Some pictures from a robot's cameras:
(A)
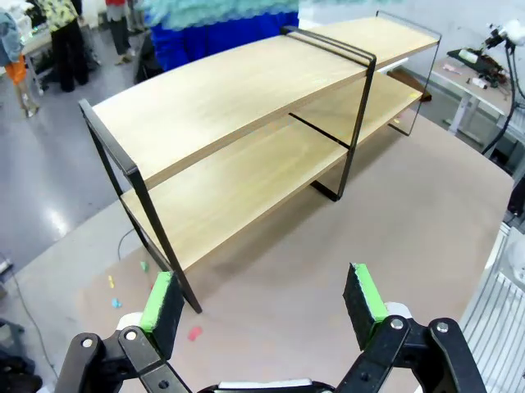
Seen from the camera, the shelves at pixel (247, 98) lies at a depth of 0.359 metres.
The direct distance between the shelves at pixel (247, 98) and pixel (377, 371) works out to 0.342 metres.
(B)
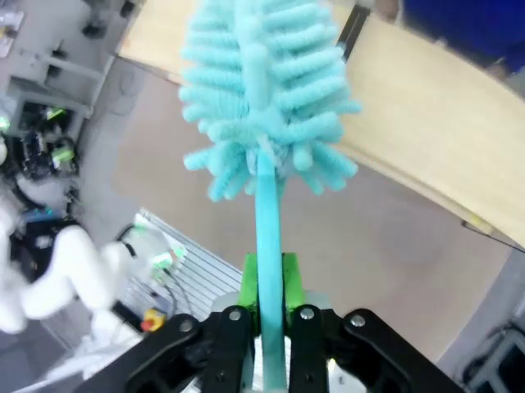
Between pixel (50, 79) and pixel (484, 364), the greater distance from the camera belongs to pixel (50, 79).
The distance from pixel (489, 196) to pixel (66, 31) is 3.369 metres.
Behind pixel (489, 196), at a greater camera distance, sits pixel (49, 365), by 1.881 metres.
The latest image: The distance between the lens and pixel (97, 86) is 1.998 metres.
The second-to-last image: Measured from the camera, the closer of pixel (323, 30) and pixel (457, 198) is pixel (323, 30).
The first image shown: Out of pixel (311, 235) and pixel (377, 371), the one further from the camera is pixel (311, 235).
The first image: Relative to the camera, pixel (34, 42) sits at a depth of 2.023 metres.
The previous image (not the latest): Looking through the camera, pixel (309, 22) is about 1.644 metres away.
